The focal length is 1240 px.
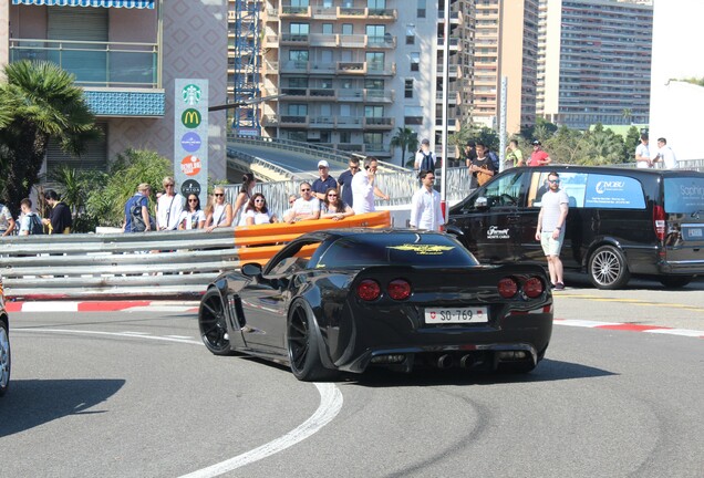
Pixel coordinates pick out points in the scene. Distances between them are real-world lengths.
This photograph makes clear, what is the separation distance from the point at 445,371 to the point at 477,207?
1097 centimetres

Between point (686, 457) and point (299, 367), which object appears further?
point (299, 367)

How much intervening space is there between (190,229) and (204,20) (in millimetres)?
19908

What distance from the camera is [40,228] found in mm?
21172

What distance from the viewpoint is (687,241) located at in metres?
18.9

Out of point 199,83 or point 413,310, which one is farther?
point 199,83

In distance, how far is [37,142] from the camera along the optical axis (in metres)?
27.8

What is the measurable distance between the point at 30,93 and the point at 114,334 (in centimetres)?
1408

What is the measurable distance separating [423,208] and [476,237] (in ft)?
6.59

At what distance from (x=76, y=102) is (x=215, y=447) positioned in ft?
69.3

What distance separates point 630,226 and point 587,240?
0.84 m

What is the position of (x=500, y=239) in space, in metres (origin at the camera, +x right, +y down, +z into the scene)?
(2.52, 0.01, 20.94)

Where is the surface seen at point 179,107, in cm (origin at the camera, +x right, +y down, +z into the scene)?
(-311, -237, 2231)

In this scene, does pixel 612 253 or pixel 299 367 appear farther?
pixel 612 253

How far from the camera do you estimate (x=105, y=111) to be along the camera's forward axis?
33.8m

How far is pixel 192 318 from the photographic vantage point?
52.6ft

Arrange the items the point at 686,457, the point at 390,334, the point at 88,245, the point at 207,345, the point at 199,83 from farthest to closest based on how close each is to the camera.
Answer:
the point at 199,83 > the point at 88,245 > the point at 207,345 > the point at 390,334 > the point at 686,457

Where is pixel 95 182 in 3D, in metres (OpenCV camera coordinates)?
(-6.13, -1.36, 29.58)

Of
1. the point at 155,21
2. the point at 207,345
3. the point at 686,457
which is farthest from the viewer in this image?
the point at 155,21

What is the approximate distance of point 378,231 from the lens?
429 inches

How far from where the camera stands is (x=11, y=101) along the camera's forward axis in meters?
26.4

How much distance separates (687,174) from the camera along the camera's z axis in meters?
19.0

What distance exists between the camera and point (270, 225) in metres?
18.1
